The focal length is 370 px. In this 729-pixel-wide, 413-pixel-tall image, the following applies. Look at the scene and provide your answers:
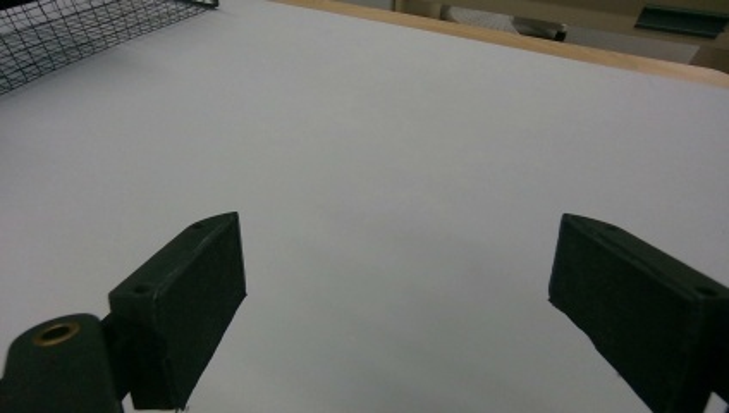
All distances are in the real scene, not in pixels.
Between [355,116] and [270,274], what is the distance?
151 millimetres

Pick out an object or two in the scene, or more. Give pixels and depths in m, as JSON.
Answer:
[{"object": "basket", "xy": [78, 26], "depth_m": 0.405}]

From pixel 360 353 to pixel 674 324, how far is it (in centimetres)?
11.7

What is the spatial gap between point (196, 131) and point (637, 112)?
34.5 centimetres

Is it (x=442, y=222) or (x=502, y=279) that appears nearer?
(x=502, y=279)

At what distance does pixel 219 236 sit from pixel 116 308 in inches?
1.00

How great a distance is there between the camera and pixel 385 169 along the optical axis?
24.3 centimetres

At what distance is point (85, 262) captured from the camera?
0.19 metres

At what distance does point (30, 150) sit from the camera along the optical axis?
0.826 ft

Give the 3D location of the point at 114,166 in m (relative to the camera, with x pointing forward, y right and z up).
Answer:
(0.242, -0.162, 0.027)

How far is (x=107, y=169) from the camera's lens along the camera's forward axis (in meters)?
0.24

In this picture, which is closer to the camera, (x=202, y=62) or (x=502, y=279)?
(x=502, y=279)

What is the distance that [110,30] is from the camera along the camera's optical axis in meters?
0.40

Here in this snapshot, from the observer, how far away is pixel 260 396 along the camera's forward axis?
0.14 meters

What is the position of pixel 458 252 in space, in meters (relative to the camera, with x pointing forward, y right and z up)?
(0.198, 0.050, -0.024)

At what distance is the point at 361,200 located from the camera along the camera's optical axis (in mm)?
223

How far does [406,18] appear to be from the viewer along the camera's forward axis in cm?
46.5
